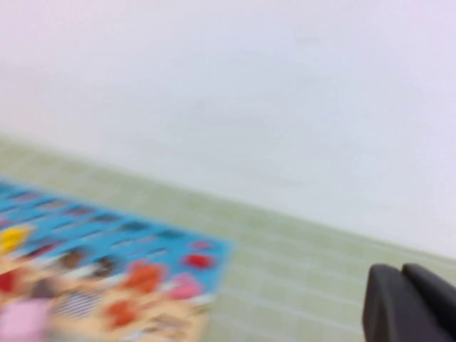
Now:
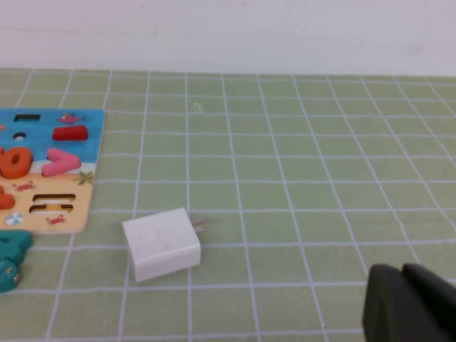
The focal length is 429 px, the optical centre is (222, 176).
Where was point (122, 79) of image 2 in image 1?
[255, 215]
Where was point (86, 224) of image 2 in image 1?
out of view
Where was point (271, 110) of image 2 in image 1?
hidden
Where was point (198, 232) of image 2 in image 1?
out of view
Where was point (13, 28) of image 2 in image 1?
[181, 154]
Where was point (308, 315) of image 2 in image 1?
out of view
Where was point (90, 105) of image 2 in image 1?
[223, 234]
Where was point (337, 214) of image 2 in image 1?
out of view
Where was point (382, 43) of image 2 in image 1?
out of view
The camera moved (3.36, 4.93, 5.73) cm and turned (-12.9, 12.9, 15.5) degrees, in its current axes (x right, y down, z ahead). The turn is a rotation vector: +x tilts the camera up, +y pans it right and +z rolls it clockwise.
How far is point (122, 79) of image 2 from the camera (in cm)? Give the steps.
In image 1: (255, 215)
Lens distortion: small
Corrected for the turn = (255, 215) rotated by (12.9, -12.9, -15.5) degrees = (155, 121)
Disparity in y = 121 - 79 = 42 px
Pixels from centre = 121 - 176 = -55 px
Depth = (focal length · move down - pixels from centre · move ahead) / disparity = (429 · 4.93 - (-55) · 5.73) / 42 = (2114.97 - (-315.15)) / 42 = 2430.12 / 42 = 57.9 cm
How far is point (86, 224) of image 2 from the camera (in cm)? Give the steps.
In image 1: out of view, so can't triangulate
Estimated depth ≈ 38.7 cm
